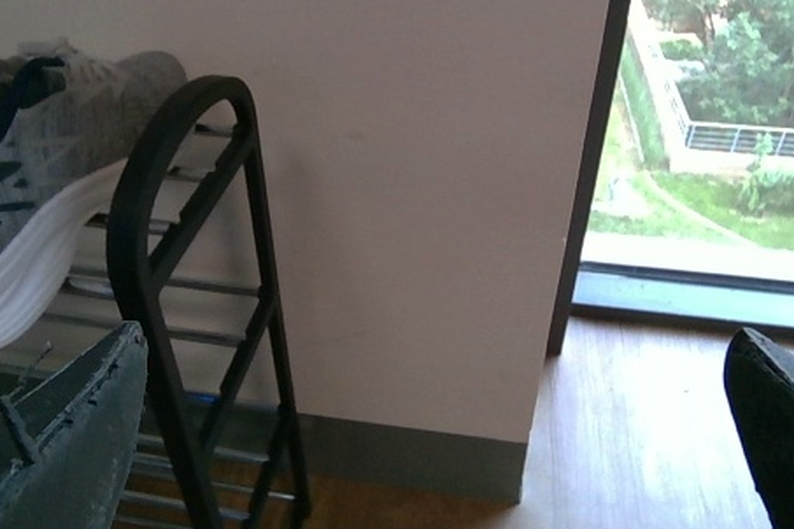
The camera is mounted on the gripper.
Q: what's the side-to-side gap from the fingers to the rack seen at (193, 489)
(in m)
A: 0.132 m to the left
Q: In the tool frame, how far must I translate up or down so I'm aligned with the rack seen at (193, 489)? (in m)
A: 0.336 m down
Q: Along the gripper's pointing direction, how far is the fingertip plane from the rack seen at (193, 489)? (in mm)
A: 225 mm
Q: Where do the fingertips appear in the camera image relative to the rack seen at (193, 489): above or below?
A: above
